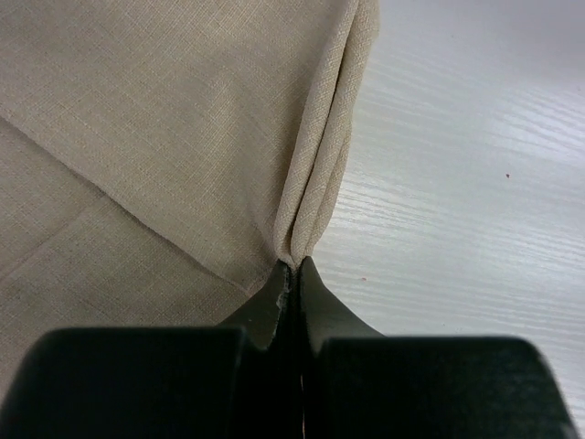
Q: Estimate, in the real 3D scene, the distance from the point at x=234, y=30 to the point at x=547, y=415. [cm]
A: 17.2
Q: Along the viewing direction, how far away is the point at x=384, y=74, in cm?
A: 17.7
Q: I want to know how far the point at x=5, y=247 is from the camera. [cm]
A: 13.5
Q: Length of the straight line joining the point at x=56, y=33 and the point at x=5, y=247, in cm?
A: 8.9
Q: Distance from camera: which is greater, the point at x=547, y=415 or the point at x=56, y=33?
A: point at x=56, y=33
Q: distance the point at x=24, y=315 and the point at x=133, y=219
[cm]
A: 5.3
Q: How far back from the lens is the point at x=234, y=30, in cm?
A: 16.0
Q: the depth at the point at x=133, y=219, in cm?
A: 14.7
